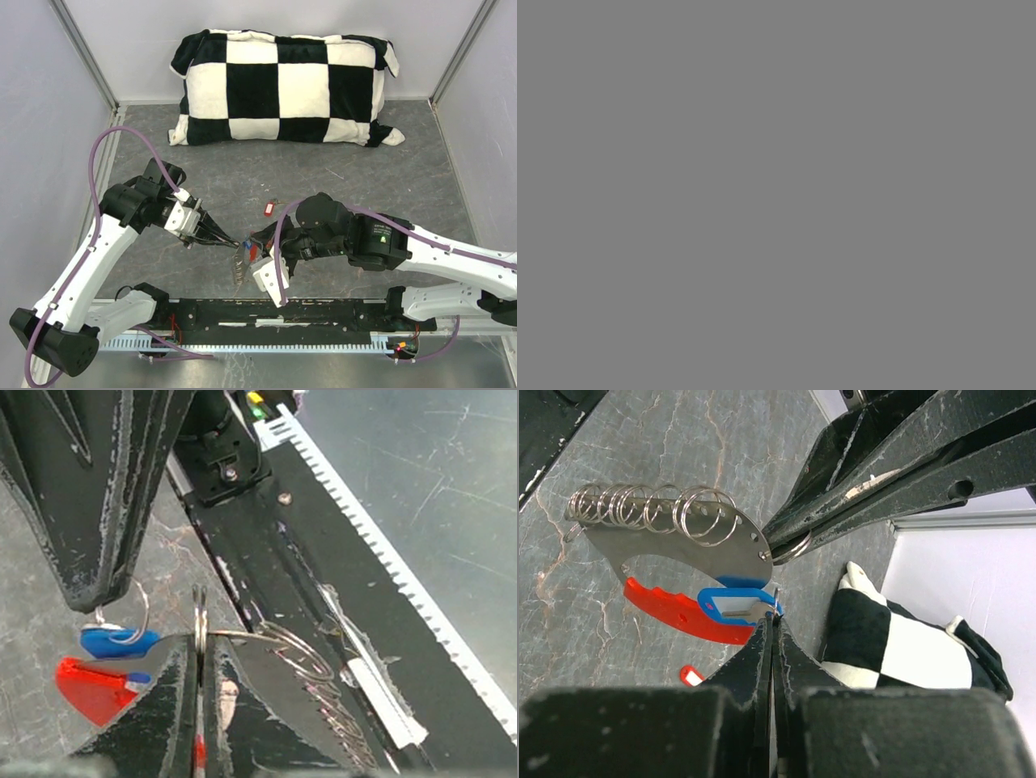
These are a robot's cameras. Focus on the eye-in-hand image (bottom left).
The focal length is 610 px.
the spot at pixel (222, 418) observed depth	567 mm.
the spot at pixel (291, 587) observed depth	485 mm.
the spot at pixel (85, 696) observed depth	181 mm.
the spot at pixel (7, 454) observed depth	149 mm.
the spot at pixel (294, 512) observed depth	521 mm.
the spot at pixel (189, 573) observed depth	504 mm.
